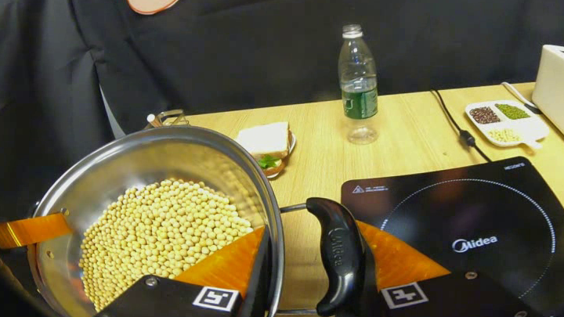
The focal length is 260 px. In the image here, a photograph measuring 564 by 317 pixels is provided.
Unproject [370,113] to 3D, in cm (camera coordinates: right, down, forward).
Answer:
(14.8, -8.2, 39.3)

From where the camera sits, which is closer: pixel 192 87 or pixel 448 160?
pixel 448 160

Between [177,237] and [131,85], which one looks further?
[131,85]

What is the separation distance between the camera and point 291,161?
1.493 ft

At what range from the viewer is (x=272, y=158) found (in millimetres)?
422

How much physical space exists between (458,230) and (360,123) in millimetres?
266

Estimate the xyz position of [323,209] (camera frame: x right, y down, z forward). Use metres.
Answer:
(0.024, 0.034, 0.143)

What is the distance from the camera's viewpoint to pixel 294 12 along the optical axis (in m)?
0.50

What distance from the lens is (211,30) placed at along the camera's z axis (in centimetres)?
57.7

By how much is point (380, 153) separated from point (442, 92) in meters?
0.32

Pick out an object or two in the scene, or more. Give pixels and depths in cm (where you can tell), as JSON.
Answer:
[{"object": "water bottle", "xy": [358, 85]}, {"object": "pot", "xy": [132, 156], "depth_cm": 24.3}, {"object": "divided dish", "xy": [504, 120], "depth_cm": 33.8}, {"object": "black induction cooktop", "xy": [468, 220], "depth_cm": 20.7}, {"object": "cord", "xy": [453, 120]}, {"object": "sandwich plate", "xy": [269, 142], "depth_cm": 44.8}]

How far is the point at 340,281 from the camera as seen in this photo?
0.324 feet

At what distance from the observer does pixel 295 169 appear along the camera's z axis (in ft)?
1.43

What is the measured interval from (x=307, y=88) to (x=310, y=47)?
12.9cm

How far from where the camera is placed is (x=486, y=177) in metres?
0.24

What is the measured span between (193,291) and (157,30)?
796mm

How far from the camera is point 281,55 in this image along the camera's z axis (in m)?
0.59

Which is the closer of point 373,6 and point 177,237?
point 177,237
